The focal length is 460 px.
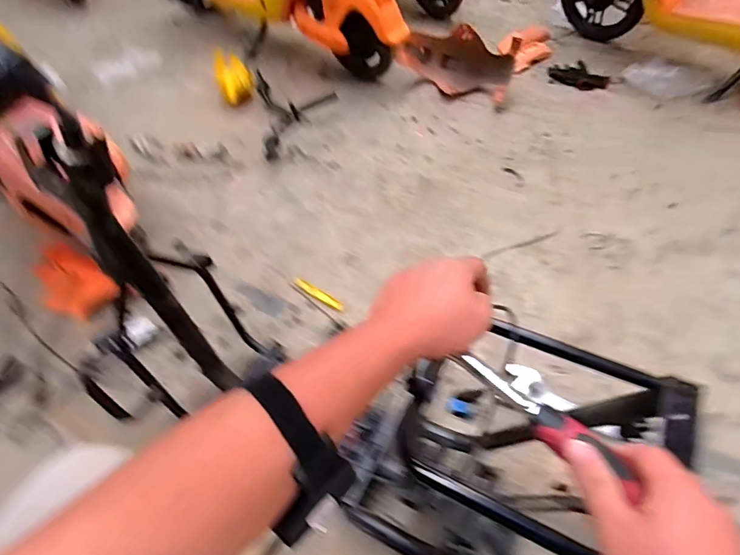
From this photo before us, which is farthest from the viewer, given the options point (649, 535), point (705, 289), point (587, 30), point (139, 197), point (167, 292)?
point (587, 30)

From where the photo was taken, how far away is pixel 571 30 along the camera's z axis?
209.8 cm

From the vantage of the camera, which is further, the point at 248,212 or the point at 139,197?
the point at 139,197

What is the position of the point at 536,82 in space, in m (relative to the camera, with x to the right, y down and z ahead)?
(0.645, -0.756, 1.796)

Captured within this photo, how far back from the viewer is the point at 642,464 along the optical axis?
32.0cm

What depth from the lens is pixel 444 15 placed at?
88.41 inches

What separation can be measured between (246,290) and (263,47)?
54.45 inches

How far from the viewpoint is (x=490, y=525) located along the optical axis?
0.706m

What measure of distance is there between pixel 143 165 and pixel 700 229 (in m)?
1.695

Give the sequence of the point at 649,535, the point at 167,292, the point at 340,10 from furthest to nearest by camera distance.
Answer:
the point at 340,10, the point at 167,292, the point at 649,535

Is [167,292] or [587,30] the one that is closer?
[167,292]

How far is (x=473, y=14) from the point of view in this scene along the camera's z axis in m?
2.331

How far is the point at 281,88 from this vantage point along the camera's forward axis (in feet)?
5.786

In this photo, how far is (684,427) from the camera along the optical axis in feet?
1.508

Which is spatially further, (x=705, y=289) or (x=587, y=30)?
(x=587, y=30)

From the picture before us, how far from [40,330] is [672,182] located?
1710 millimetres

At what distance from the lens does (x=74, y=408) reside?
982mm

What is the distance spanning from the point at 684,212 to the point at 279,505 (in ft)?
4.530

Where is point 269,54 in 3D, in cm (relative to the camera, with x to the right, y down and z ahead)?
(-43.9, -97.5, 202.6)

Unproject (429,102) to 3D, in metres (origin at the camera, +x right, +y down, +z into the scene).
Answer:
(0.227, -0.664, 1.758)

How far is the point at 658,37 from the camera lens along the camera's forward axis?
193.6cm

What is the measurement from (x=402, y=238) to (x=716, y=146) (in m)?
1.111

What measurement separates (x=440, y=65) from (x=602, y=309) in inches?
49.82
